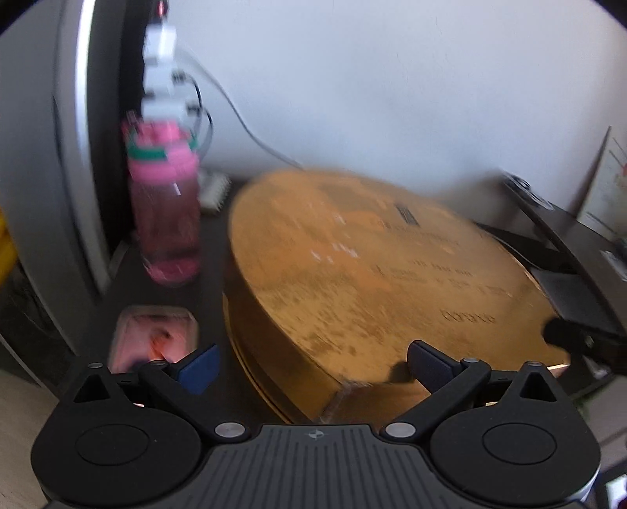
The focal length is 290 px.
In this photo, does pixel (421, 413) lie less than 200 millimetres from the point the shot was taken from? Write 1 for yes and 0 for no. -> 1
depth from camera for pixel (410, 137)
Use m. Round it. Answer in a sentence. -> The distance between the lens and pixel (410, 137) is 0.51 metres.
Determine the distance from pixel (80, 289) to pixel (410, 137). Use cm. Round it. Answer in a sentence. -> Taking depth into account, pixel (80, 289) and pixel (410, 137) are 68 centimetres apart.
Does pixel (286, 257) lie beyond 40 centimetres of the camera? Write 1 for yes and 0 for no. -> 0
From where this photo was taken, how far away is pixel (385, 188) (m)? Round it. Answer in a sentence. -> Pixel (385, 188) sits 0.36 metres from the camera.
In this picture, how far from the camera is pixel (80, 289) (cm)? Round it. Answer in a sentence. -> The z-distance from the camera to pixel (80, 289) is 39 centimetres.
